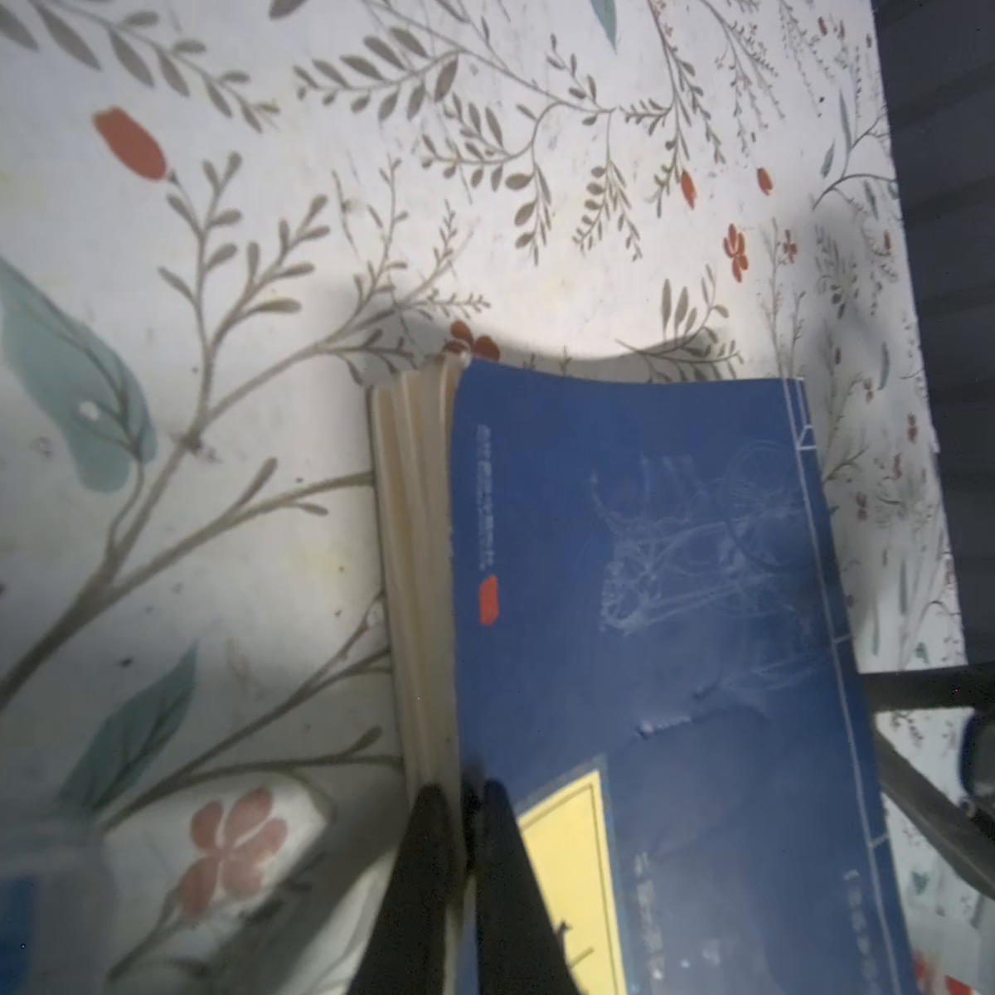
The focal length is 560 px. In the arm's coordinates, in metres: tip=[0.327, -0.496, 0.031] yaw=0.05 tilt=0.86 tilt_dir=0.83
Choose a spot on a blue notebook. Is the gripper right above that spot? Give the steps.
Blue notebook: at (665, 713)
Spot straight below the gripper: (415, 799)
Offset right in the image ≈ 0.056 m
Offset up in the image ≈ 0.008 m
Image right, in the arm's axes = (cos(yaw), sin(yaw)) = (cos(0.05), sin(0.05)) = (0.999, 0.050)
Image up, in the arm's axes = (-sin(yaw), cos(yaw)) = (-0.050, 0.999)
Move = offset right * image right + offset up * image up = 0.056 * (0.999, 0.050) + 0.008 * (-0.050, 0.999) = (0.056, 0.011) m
Target = tip + move = (0.327, -0.496) + (0.056, 0.011) = (0.383, -0.485) m
Distance to move = sqrt(0.056^2 + 0.011^2) = 0.057 m
Lined up (within 0.02 m)? 0.057 >= 0.02, so no
